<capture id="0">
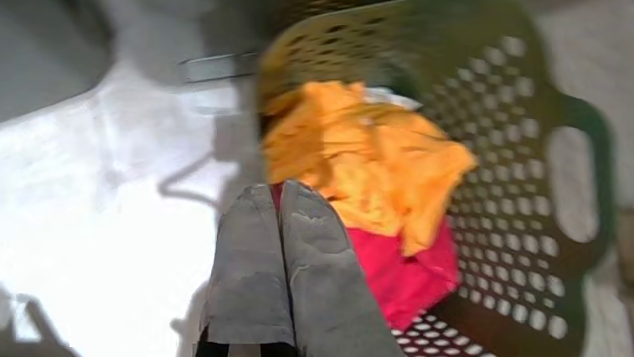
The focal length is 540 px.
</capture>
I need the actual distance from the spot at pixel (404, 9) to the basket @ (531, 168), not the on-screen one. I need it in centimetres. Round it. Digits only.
20
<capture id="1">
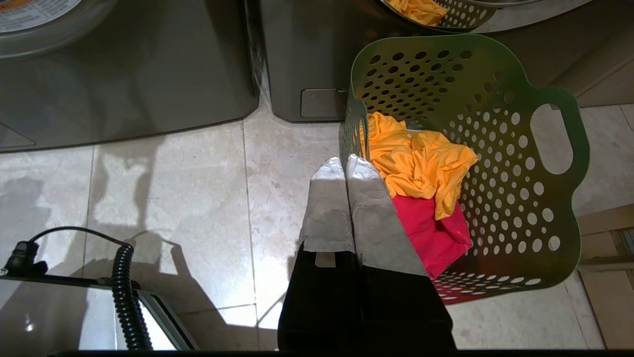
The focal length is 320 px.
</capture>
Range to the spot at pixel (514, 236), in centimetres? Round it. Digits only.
53
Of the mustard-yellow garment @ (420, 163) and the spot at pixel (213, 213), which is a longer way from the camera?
spot at pixel (213, 213)
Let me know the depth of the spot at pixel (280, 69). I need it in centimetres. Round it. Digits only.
59
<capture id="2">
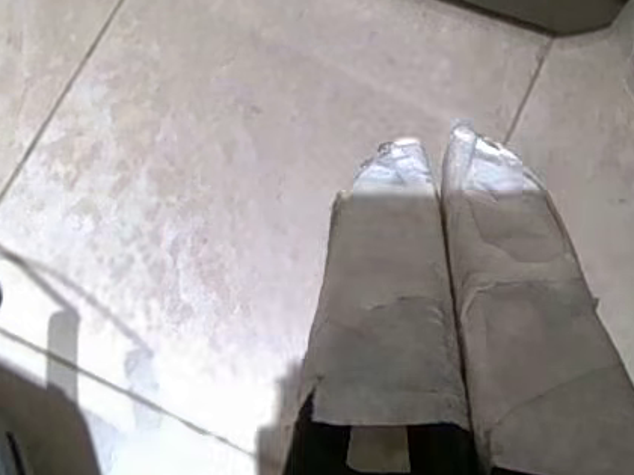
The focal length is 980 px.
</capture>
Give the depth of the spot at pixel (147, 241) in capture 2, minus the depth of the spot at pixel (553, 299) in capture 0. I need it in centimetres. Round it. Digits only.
19
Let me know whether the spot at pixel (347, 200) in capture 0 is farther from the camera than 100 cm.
Nope
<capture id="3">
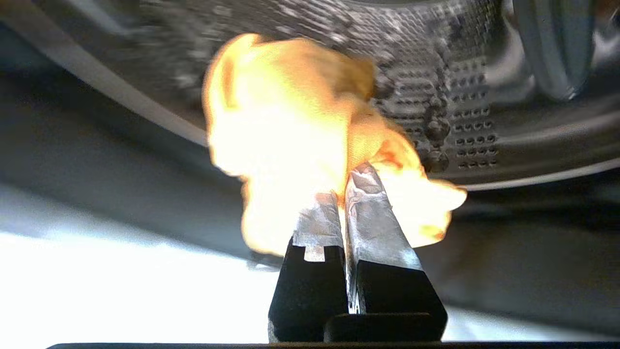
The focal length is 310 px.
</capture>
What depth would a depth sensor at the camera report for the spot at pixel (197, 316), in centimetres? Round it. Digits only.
60
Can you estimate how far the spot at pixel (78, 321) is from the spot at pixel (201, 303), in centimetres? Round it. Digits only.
23
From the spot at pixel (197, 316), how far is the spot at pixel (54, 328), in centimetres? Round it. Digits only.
27
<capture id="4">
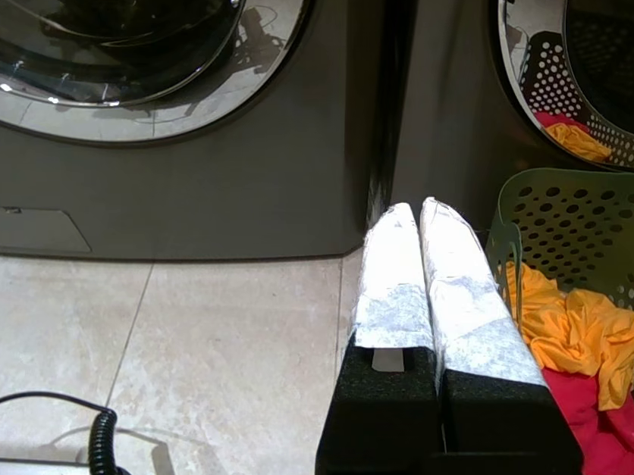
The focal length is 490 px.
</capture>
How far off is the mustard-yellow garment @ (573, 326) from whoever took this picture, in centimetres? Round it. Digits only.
63
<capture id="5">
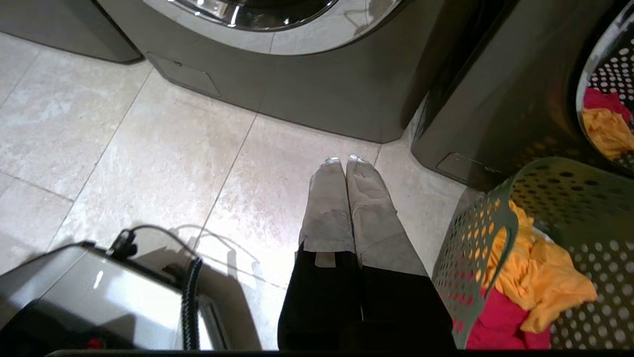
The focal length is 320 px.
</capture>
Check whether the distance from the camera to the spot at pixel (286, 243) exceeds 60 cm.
Yep
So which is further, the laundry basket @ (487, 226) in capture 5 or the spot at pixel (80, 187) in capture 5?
spot at pixel (80, 187) in capture 5
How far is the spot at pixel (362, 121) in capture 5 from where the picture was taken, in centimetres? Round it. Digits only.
72
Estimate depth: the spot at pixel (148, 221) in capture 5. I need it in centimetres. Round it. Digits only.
78
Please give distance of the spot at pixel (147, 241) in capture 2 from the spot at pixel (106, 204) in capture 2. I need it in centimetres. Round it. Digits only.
4
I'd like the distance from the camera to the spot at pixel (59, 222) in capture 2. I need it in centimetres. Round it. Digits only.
76
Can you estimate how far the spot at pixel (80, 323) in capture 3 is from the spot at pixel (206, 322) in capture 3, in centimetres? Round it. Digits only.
24
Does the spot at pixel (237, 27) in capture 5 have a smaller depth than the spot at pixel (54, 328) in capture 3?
Yep
